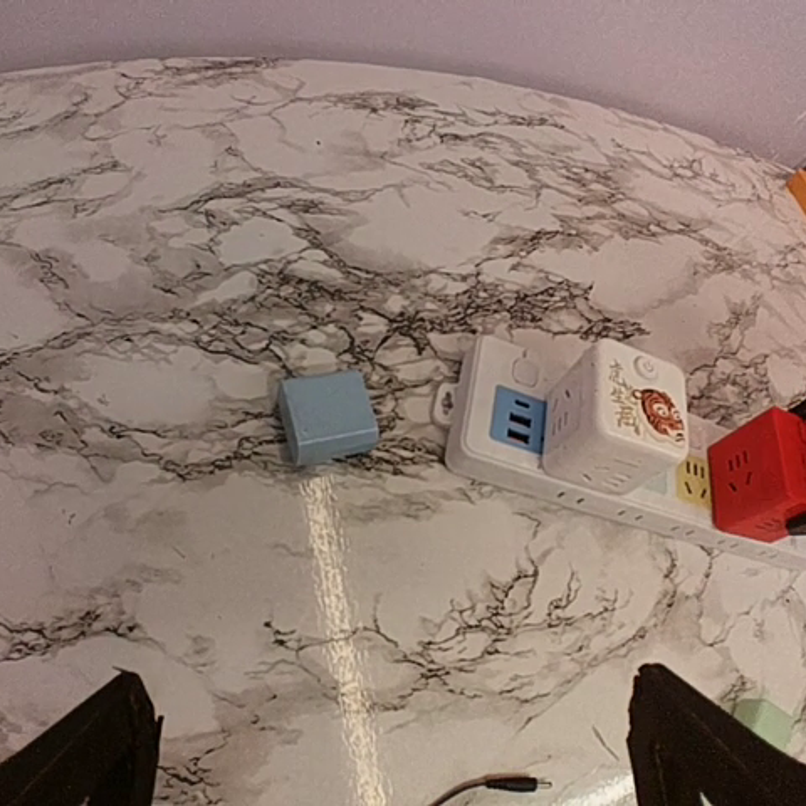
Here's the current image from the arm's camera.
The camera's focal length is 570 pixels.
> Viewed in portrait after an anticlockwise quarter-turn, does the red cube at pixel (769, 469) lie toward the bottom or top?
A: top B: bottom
A
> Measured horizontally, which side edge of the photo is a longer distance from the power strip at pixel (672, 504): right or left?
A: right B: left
B
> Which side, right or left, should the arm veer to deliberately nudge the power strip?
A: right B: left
A
